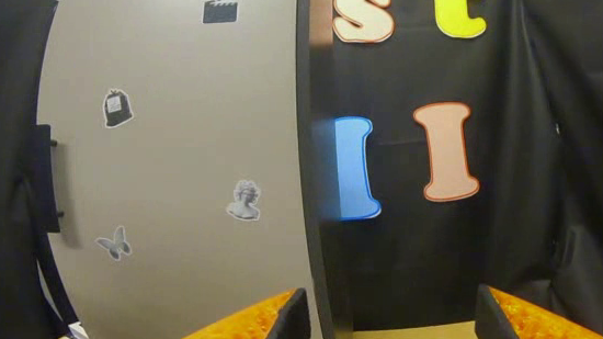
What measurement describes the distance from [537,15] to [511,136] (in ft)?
1.445

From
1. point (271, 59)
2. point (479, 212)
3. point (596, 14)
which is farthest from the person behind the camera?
point (479, 212)

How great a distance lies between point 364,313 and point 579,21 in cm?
111.4

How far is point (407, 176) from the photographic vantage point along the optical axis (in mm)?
933

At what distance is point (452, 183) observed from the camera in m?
0.911

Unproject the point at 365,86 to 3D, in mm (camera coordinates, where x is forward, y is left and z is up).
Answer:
(946, -175, 266)

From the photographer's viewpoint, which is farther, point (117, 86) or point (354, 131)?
point (354, 131)

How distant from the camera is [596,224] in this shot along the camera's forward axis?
634 mm

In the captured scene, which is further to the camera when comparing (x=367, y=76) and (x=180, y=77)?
(x=367, y=76)

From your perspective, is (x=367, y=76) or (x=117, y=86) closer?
(x=117, y=86)

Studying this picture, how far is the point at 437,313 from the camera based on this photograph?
0.929 meters

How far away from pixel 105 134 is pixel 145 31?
12.8cm

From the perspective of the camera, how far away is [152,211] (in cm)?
33.2

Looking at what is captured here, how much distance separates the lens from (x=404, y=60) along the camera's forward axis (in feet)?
3.071

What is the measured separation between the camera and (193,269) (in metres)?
0.330

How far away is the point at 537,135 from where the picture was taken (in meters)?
0.824

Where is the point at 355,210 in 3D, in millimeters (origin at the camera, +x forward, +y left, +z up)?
(910, -140, -122)

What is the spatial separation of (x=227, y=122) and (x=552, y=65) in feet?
3.012

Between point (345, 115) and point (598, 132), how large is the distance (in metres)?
0.671

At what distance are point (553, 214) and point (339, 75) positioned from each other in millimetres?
772

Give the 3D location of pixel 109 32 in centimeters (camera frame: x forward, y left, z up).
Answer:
(33.5, 23.6, 16.7)

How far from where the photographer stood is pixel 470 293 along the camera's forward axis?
2.985 ft

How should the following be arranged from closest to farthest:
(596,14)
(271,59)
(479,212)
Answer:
(271,59), (596,14), (479,212)
